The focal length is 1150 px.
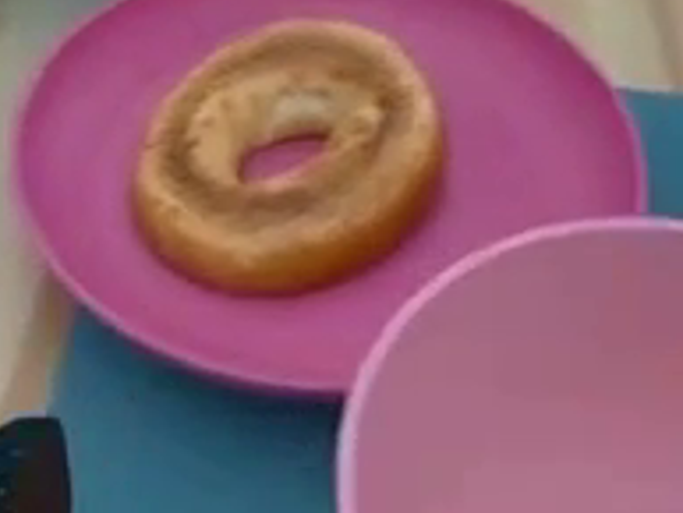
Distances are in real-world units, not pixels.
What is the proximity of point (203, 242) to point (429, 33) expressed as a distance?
0.13 metres

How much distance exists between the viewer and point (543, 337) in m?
0.28

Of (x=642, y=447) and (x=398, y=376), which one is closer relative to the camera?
(x=398, y=376)

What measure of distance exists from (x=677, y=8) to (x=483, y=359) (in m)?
0.24

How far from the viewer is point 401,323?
250 millimetres

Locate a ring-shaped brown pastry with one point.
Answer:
(284, 150)

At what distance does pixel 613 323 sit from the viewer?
284 mm

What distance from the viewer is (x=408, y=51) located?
0.40 m

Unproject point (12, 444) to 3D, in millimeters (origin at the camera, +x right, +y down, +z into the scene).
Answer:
(-28, 16, 98)

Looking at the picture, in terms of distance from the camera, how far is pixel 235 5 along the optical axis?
0.40 meters

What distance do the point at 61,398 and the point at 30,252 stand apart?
0.06 meters

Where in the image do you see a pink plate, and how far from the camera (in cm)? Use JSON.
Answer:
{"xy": [104, 79], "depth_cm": 37.5}

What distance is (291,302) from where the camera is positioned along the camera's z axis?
332 millimetres

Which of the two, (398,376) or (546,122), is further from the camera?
(546,122)

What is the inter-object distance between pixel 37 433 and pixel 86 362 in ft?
0.75

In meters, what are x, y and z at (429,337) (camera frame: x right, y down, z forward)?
(0.020, 0.018, 0.258)

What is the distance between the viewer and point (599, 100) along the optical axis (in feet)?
1.23

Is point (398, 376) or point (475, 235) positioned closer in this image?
point (398, 376)

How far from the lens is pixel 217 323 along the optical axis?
32.6cm
